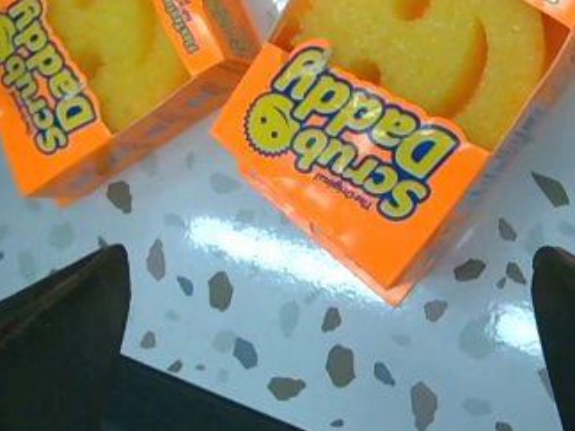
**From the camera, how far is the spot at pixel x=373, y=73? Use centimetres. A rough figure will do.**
26

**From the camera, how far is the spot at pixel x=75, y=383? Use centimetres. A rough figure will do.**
12

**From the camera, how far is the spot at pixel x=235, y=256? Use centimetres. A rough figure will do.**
34

